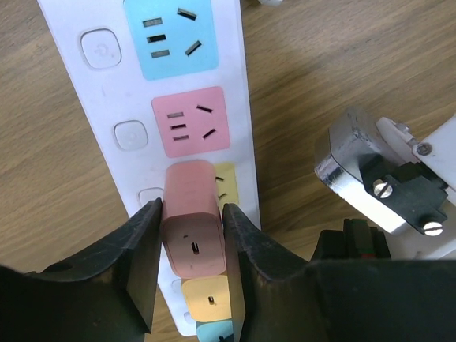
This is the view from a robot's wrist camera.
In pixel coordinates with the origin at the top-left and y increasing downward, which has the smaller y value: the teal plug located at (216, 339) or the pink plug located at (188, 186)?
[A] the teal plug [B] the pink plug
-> B
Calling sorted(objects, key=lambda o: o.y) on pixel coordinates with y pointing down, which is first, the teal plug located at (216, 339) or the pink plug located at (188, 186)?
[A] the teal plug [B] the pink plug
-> B
